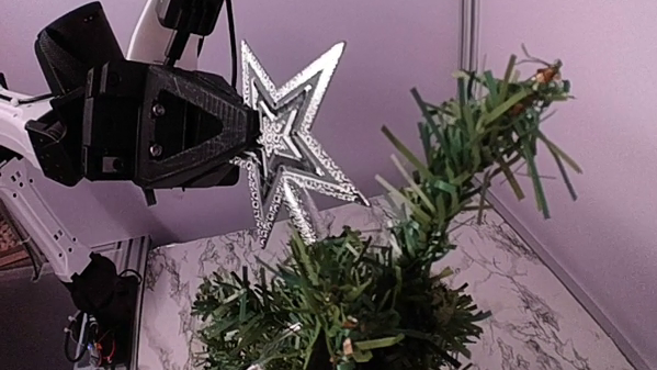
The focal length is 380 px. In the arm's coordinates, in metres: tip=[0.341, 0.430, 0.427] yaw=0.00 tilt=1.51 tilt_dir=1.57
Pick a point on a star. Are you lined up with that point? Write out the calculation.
Star: pixel (291, 167)
Where the gripper would land if it went straight down: (345, 337)
Error right in the picture ~ -0.019 m
Error up in the picture ~ 0.065 m
Picture right, in the arm's axes = (cos(yaw), sin(yaw)) = (cos(0.00), sin(0.00)) = (1.000, 0.000)
Picture up, in the arm's axes = (-sin(yaw), cos(yaw)) = (0.000, 1.000)
Move = error right * picture right + error up * picture up = -0.019 * (1.000, 0.000) + 0.065 * (0.000, 1.000) = (-0.019, 0.065) m
New position = tip + move = (0.341, 0.430) + (-0.019, 0.065) = (0.322, 0.495) m
Distance to move = sqrt((-0.019)**2 + 0.065**2) = 0.068 m
Lined up (within 0.02 m)? 0.068 >= 0.02, so no
